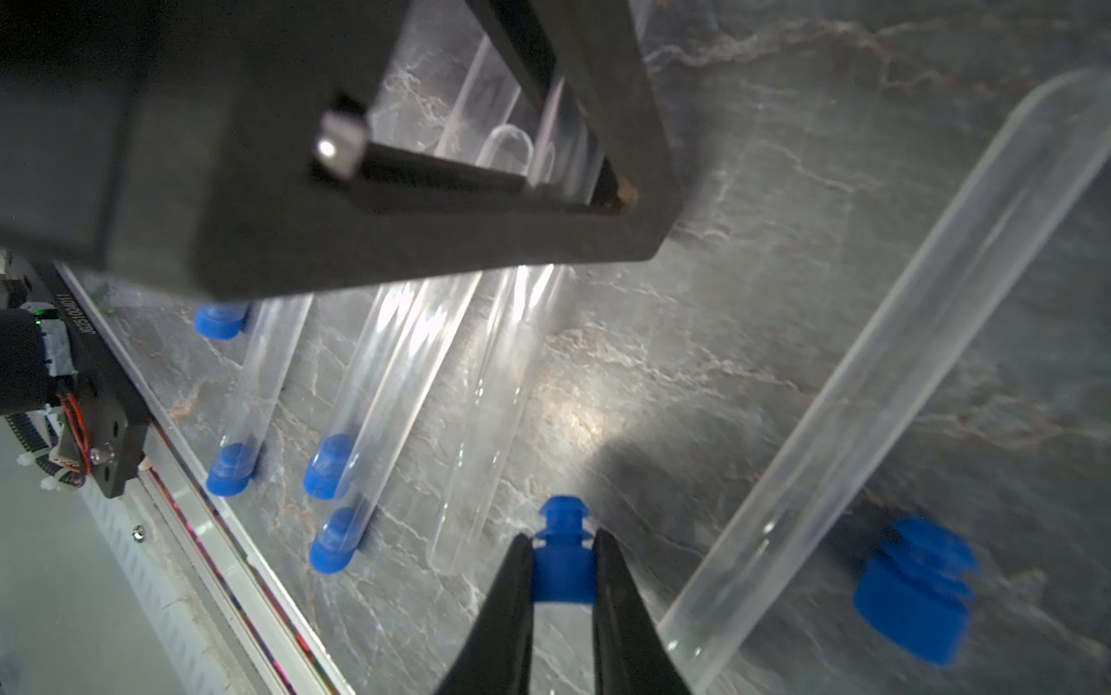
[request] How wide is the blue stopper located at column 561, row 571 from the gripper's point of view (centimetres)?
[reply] 1.3
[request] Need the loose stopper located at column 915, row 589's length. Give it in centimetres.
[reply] 2.2
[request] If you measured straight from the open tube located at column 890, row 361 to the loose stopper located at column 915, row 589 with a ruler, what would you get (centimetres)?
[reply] 4.0
